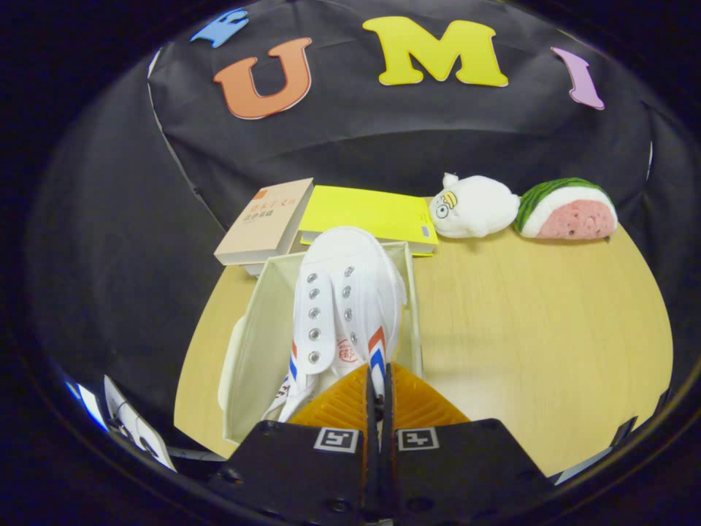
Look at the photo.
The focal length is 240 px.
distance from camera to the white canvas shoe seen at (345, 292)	163 mm
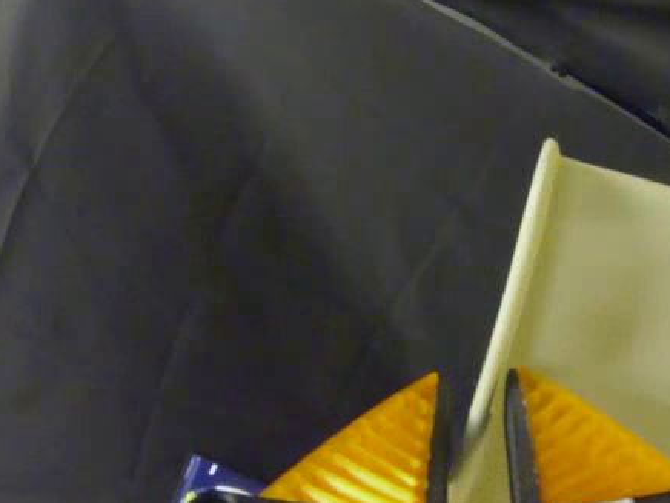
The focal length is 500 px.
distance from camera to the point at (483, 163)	749 mm
